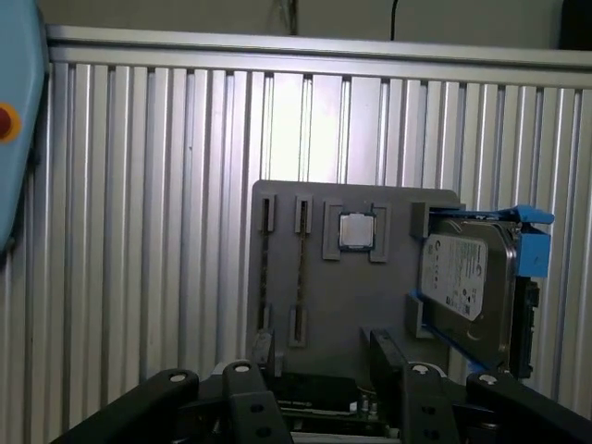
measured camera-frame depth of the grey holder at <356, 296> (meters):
0.368
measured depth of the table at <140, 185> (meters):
0.369
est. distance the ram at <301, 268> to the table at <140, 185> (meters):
0.183
